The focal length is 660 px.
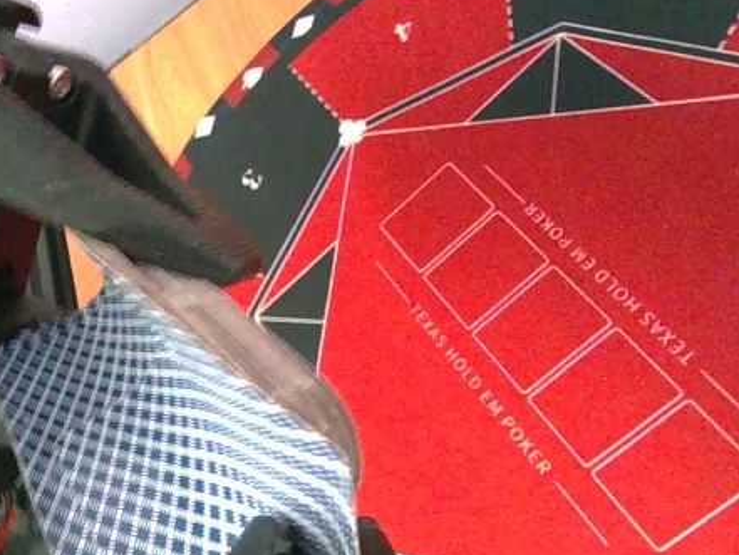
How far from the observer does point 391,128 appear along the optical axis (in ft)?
1.141

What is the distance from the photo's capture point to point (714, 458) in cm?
24.2

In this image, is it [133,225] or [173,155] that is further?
[173,155]

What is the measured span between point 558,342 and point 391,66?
17.6 cm

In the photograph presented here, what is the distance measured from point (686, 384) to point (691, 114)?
4.46 inches

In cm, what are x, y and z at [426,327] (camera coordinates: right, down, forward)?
(2.6, 2.3, 30.3)

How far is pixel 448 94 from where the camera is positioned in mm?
340

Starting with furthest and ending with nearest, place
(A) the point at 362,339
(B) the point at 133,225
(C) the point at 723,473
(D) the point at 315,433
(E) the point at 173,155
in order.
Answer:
(E) the point at 173,155
(A) the point at 362,339
(C) the point at 723,473
(B) the point at 133,225
(D) the point at 315,433

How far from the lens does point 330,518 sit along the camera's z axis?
0.084m

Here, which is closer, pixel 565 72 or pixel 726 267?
pixel 726 267

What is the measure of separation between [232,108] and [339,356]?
179 mm

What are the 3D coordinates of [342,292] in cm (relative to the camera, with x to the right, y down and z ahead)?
(-1.4, 0.8, 32.7)

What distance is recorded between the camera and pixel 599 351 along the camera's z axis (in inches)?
10.63

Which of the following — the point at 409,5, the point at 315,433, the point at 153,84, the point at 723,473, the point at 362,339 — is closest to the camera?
the point at 315,433

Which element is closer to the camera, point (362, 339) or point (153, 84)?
point (362, 339)

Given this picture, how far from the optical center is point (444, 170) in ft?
1.070

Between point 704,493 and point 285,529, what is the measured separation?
20.5 centimetres

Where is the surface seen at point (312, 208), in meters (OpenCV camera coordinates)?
(-0.031, -0.036, 0.352)

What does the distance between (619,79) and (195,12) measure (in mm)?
287

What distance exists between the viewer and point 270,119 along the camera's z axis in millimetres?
385

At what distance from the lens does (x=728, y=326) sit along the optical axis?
255mm

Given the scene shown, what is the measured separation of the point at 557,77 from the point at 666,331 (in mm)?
129

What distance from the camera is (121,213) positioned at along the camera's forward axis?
0.119 meters
